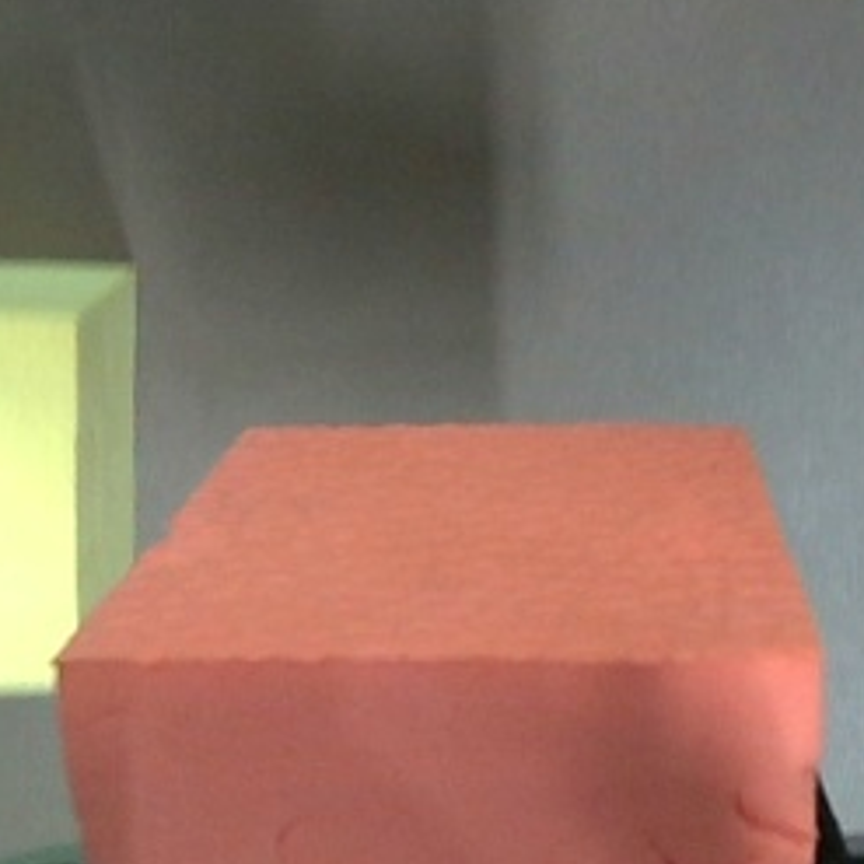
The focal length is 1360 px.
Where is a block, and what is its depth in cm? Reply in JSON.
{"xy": [449, 711], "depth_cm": 10.8}
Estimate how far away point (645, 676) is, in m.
0.108
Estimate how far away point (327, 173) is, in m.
0.270
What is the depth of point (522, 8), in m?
0.269
